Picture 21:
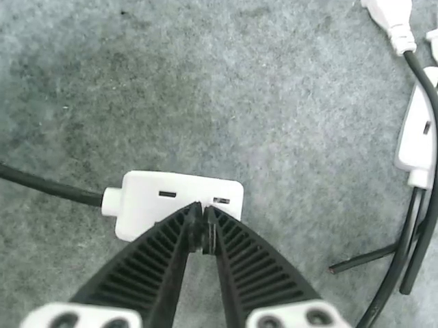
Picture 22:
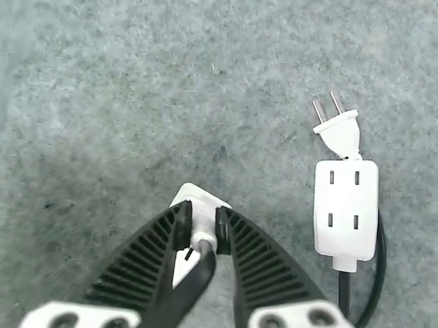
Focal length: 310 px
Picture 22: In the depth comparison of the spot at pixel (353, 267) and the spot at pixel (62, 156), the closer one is the spot at pixel (353, 267).
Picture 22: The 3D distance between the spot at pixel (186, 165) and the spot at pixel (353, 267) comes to 0.105 m.
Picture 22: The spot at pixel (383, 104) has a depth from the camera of 0.196 m.
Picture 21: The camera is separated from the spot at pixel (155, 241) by 0.103 m.
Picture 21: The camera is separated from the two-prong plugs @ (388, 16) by 0.158 m.
